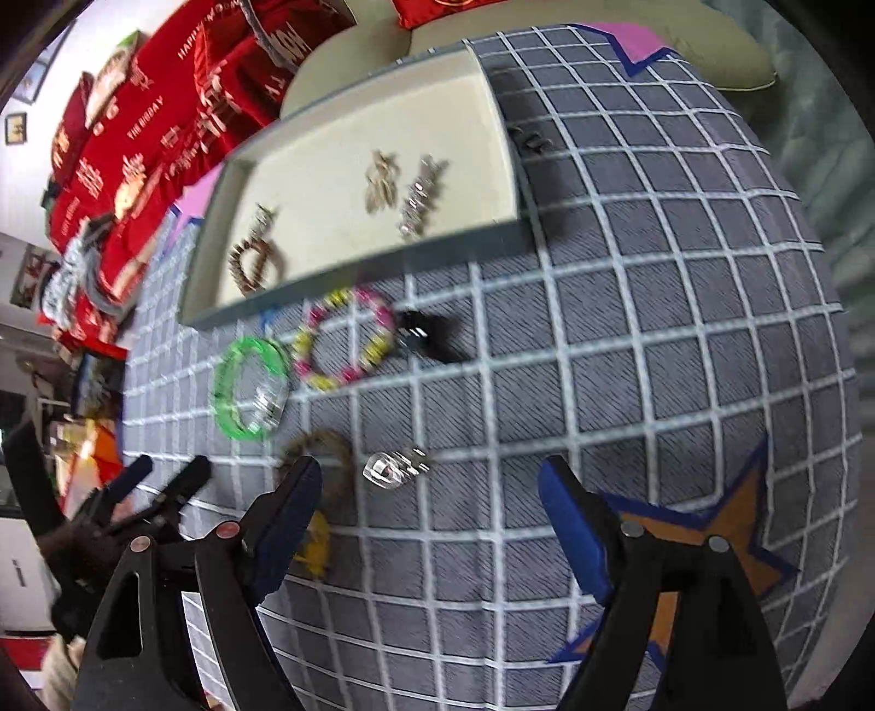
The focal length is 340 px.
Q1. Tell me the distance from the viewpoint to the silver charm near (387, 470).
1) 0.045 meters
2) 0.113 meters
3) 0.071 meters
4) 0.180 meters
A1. 4) 0.180 meters

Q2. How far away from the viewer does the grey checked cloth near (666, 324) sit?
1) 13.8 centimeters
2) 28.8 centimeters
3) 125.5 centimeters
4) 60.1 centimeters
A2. 1) 13.8 centimeters

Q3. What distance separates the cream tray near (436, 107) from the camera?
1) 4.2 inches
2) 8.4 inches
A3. 2) 8.4 inches

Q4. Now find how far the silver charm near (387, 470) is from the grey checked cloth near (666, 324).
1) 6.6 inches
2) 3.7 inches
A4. 1) 6.6 inches

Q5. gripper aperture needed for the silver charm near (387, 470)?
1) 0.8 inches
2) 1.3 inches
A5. 1) 0.8 inches

